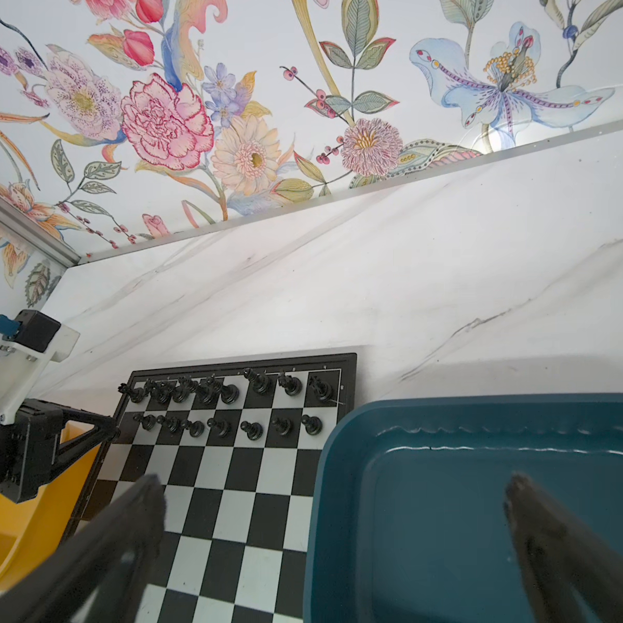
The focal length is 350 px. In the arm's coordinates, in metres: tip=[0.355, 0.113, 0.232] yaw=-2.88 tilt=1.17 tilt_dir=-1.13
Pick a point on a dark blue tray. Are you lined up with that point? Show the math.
Dark blue tray: at (493, 401)
Spot straight below the gripper: (441, 553)
Error right in the image: about 0.058 m
Error up in the image: about 0.074 m
Image right, in the arm's axes = (cos(yaw), sin(yaw)) = (cos(-2.88), sin(-2.88)) = (-0.966, -0.259)
Image up, in the arm's axes = (-sin(yaw), cos(yaw)) = (0.259, -0.966)
Move = error right * image right + error up * image up = 0.058 * (-0.966, -0.259) + 0.074 * (0.259, -0.966) = (-0.037, -0.087) m
Goal = tip + move = (0.355, 0.113) + (-0.037, -0.087) = (0.318, 0.026) m
Distance to move = sqrt((-0.037)^2 + (-0.087)^2) = 0.095 m
Lined up (within 0.02 m)? 0.095 >= 0.02, so no
